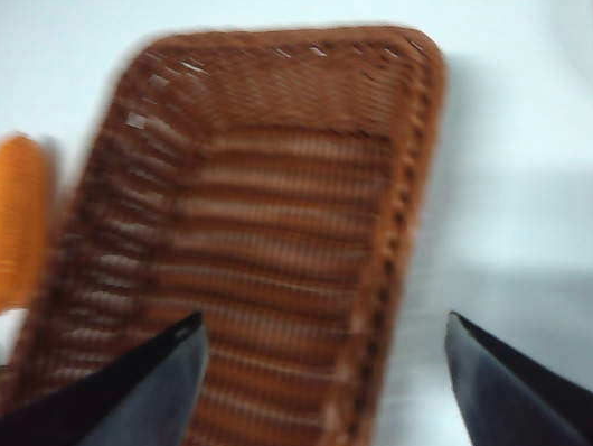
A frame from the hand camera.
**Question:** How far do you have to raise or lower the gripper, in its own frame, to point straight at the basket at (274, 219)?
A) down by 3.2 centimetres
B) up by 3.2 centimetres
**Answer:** A

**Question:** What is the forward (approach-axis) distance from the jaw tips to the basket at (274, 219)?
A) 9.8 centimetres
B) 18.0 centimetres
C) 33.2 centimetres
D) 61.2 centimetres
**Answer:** B

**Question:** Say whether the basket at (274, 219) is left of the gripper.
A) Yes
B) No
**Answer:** A

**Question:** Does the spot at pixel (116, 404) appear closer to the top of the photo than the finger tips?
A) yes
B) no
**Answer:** B

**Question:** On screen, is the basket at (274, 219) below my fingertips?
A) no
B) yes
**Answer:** A

